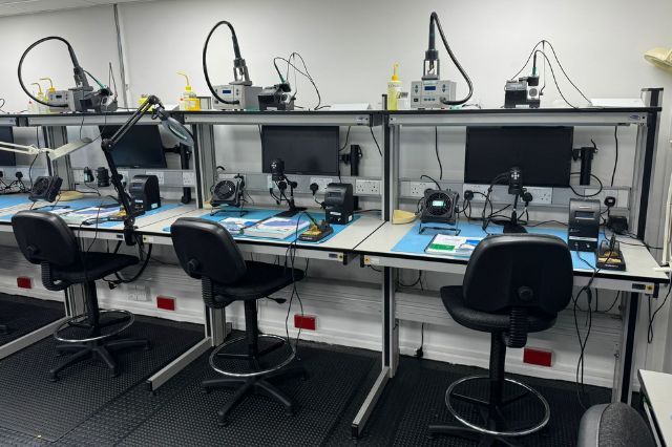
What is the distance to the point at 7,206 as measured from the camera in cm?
335

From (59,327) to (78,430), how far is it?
48.3 inches

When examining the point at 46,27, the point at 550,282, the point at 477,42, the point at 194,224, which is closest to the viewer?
the point at 550,282

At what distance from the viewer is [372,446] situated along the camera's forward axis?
2191mm

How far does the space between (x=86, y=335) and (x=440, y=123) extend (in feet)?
8.61

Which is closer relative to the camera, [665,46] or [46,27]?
[665,46]

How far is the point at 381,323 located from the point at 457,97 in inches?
52.9

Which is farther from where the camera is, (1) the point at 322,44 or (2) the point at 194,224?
(1) the point at 322,44

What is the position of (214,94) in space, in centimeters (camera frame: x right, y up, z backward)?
(-68, 73, -280)

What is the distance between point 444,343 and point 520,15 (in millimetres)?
1838

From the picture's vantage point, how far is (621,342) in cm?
234

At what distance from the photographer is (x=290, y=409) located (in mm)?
2379

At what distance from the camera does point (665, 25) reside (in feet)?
7.59

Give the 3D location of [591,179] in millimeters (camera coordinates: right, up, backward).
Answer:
(1309, 223, -2543)

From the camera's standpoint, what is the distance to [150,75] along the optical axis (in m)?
3.43

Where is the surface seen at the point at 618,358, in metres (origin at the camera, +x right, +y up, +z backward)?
(1.34, -0.64, -2.36)

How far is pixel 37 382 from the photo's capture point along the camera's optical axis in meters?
2.74

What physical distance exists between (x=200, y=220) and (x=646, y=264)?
182 centimetres

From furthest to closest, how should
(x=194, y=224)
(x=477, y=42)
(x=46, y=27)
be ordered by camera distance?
(x=46, y=27), (x=477, y=42), (x=194, y=224)

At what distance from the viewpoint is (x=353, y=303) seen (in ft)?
9.49

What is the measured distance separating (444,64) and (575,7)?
674mm

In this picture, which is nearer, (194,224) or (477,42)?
(194,224)

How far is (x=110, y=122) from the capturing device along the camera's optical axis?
3.19 metres
